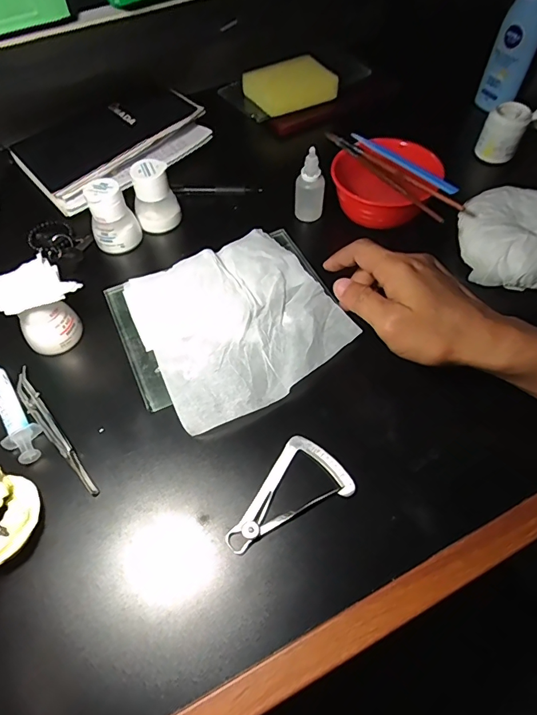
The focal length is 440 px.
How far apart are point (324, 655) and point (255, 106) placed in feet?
2.074

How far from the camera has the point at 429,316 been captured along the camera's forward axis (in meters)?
0.318

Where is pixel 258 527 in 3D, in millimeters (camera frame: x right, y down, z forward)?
(-8, 124, 307)

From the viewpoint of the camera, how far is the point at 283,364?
0.380 metres

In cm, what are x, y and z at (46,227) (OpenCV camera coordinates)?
(-25.0, -14.4, 48.9)

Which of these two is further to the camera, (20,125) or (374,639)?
(20,125)

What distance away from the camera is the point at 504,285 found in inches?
16.88

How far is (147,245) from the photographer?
0.516 meters

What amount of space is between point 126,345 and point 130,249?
0.133m

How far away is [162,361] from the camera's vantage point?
1.231ft

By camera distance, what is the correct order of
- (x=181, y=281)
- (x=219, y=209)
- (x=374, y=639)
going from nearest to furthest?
(x=374, y=639) → (x=181, y=281) → (x=219, y=209)

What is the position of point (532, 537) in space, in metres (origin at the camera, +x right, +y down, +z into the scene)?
(0.183, 0.126, 0.303)

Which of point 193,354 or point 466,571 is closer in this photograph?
point 466,571

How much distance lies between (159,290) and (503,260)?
32.1cm

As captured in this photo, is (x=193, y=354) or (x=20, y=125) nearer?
(x=193, y=354)

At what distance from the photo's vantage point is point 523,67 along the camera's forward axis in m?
0.552

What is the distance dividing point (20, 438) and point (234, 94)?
54.4cm

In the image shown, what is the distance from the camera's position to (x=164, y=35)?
599mm

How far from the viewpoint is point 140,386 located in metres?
0.374

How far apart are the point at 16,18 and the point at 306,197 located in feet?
0.939

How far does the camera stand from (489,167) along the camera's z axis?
21.63 inches

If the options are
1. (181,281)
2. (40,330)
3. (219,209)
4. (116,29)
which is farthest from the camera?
(116,29)

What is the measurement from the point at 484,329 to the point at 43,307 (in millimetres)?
346
